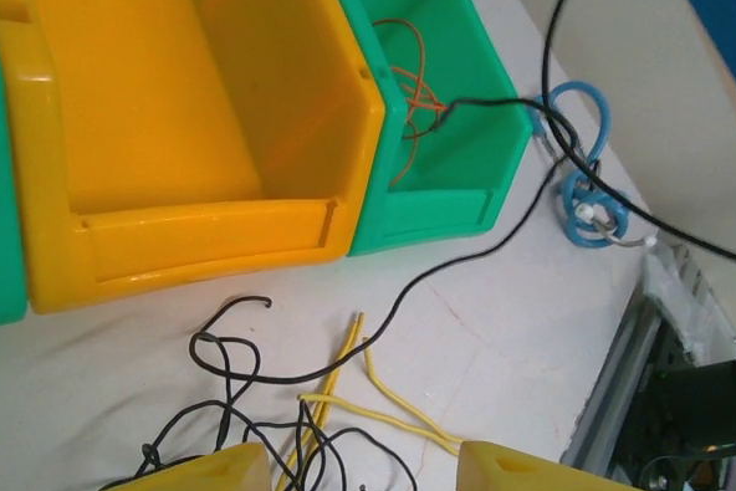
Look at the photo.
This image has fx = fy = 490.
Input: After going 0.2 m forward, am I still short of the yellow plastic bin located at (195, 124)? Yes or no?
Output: no
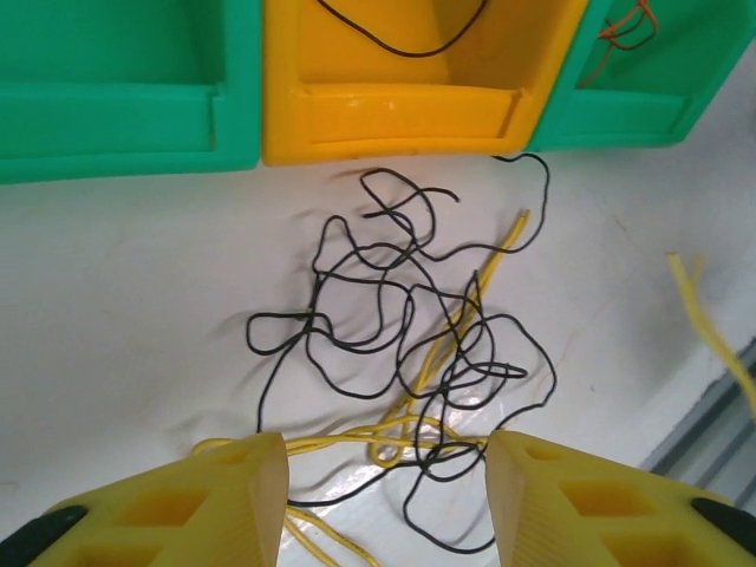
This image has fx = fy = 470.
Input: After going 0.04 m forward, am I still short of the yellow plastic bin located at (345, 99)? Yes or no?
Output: yes
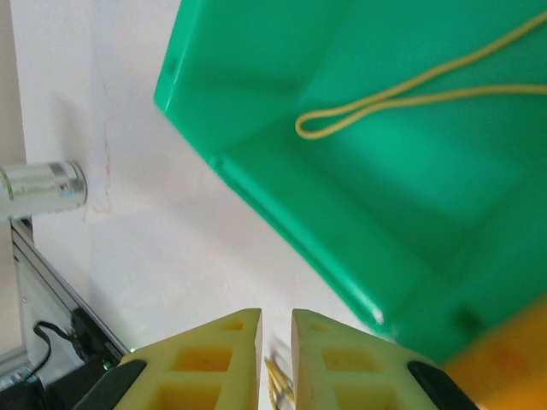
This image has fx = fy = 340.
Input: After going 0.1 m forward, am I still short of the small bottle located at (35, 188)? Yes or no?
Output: yes
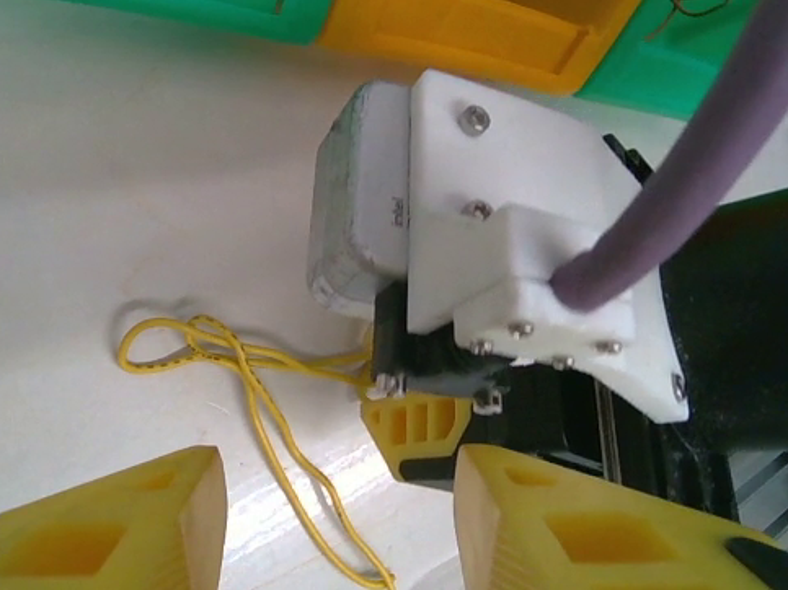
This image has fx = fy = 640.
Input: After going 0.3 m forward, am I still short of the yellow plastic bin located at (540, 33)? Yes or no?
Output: no
